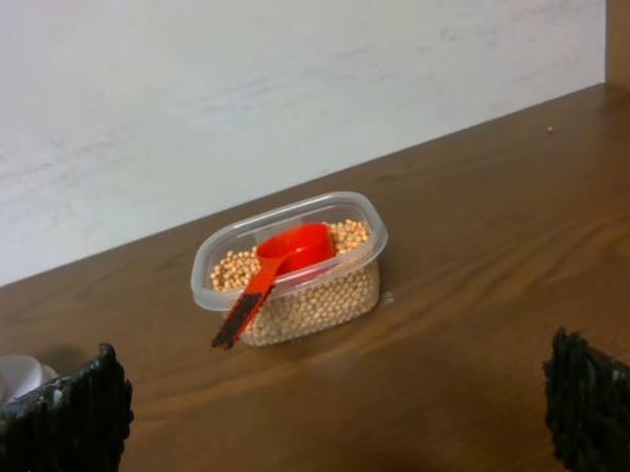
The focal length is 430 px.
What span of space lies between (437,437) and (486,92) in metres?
0.517

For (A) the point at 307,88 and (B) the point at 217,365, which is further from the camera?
(A) the point at 307,88

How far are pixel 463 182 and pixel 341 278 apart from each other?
24.8 centimetres

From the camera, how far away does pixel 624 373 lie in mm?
68

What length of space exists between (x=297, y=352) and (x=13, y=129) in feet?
1.508

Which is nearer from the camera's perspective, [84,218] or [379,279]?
[379,279]

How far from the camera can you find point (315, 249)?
328 mm

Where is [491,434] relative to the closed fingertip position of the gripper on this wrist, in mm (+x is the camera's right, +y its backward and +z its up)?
(99, -147, -80)

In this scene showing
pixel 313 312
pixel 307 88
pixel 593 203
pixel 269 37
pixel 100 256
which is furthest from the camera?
pixel 100 256

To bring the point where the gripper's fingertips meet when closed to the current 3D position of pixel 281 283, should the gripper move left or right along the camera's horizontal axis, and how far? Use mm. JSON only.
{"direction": "left", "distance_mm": 26}

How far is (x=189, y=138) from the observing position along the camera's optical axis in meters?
0.567

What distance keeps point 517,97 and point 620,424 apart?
0.655 metres

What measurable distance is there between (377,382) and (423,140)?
0.425 meters

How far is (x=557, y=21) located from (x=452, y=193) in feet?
1.075

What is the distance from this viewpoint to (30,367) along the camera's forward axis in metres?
0.365

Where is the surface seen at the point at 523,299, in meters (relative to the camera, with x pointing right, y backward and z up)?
(0.159, -0.319, -0.048)

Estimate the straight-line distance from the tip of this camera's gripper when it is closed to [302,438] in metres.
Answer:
0.205

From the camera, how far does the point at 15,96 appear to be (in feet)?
1.682

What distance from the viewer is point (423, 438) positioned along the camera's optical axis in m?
0.252

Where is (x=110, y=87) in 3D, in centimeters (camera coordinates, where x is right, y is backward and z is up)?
(-25.0, -52.5, 18.3)

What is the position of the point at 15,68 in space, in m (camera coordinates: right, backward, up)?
(-0.350, -0.501, 0.195)

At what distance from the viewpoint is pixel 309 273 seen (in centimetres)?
30.4

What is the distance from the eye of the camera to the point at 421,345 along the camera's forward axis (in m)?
0.311

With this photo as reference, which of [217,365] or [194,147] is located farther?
[194,147]

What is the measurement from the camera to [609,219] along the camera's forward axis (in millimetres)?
366

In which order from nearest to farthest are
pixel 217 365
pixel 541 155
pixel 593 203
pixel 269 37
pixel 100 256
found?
1. pixel 217 365
2. pixel 593 203
3. pixel 541 155
4. pixel 269 37
5. pixel 100 256

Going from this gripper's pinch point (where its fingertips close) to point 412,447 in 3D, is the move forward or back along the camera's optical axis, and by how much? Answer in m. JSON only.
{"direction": "forward", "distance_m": 0.154}
